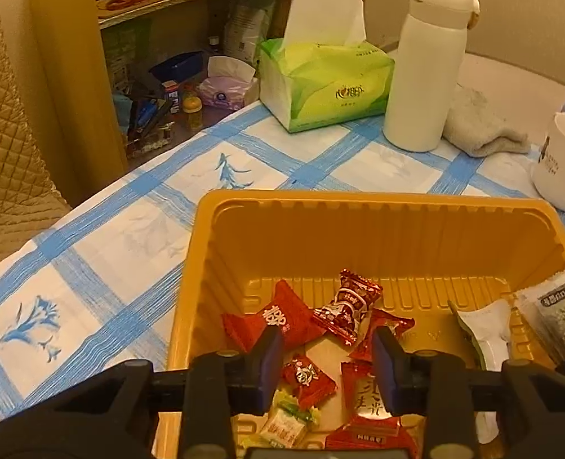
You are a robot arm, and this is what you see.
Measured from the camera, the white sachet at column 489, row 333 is 10.2 in away.
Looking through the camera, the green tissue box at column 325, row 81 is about 17.0 in away.
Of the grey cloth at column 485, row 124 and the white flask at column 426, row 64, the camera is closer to the white flask.
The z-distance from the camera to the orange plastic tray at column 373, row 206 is 11.4 in.
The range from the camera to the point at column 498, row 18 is 37.7 in.
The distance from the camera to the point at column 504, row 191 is 15.8 in.
